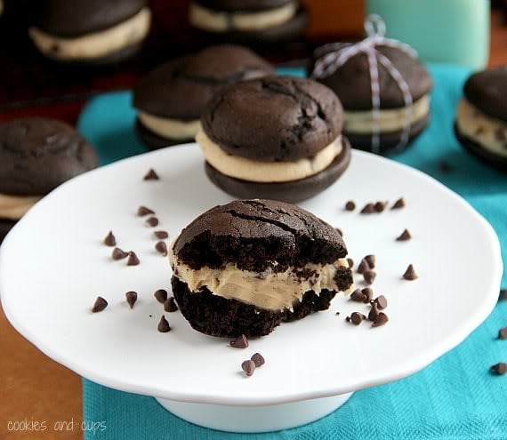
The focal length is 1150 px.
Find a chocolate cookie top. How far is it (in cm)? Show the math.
Location: (258, 238)
Edges: (176, 240), (340, 236)
Size in the image = sqrt((340 - 176)^2 + (240 - 236)^2) = 164 px
Real size ≈ 6.2 cm
Distance = focal length * real size / size in the image = 1150 * 6.2 / 164 = 43.5 cm
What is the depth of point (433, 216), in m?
0.51
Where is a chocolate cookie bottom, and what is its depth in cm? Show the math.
Location: (245, 314)
Edges: (183, 314), (350, 284)
Size in the image = sqrt((350 - 183)^2 + (314 - 284)^2) = 170 px
Real size ≈ 6.4 cm
Distance = focal length * real size / size in the image = 1150 * 6.4 / 170 = 43.3 cm
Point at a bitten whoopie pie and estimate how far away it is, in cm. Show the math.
Location: (255, 267)
Edges: (172, 281), (346, 254)
Size in the image = sqrt((346 - 172)^2 + (281 - 254)^2) = 176 px
Real size ≈ 6.7 cm
Distance = focal length * real size / size in the image = 1150 * 6.7 / 176 = 43.8 cm
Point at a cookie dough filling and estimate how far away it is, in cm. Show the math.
Location: (260, 283)
Edges: (174, 276), (350, 288)
Size in the image = sqrt((350 - 174)^2 + (288 - 276)^2) = 176 px
Real size ≈ 6.7 cm
Distance = focal length * real size / size in the image = 1150 * 6.7 / 176 = 43.8 cm
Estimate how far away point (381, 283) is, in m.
0.47
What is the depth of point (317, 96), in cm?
52.9
